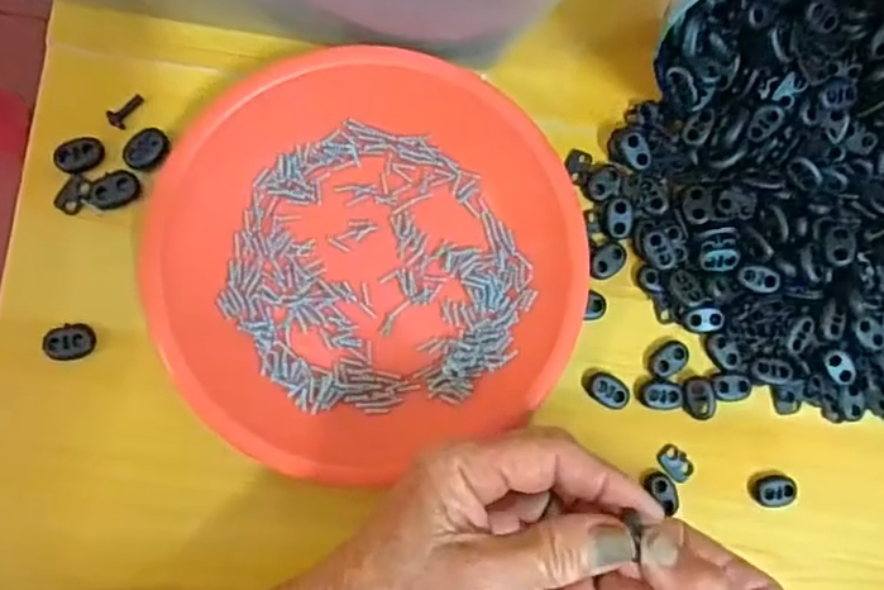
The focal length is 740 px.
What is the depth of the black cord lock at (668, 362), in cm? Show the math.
Edge pixels: (647, 359), (688, 359)
Physical size ≈ 2.1 cm
Size in the image = 688 - 647 = 41 px
Depth = focal length · physical size / size in the image = 740 · 2.1 / 41 = 37.9 cm
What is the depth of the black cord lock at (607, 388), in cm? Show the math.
Edge pixels: (586, 376), (627, 404)
Physical size ≈ 2.4 cm
Size in the image = √((627 - 586)² + (404 - 376)²) = 50 px
Depth = focal length · physical size / size in the image = 740 · 2.4 / 50 = 35.5 cm
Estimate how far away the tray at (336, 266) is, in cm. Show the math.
Edge pixels: (137, 263), (587, 263)
Physical size ≈ 21.0 cm
Size in the image = 587 - 137 = 450 px
Depth = focal length · physical size / size in the image = 740 · 21.0 / 450 = 34.5 cm
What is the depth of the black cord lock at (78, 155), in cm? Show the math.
Edge pixels: (54, 163), (104, 147)
Physical size ≈ 2.5 cm
Size in the image = √((104 - 54)² + (163 - 147)²) = 52 px
Depth = focal length · physical size / size in the image = 740 · 2.5 / 52 = 35.6 cm
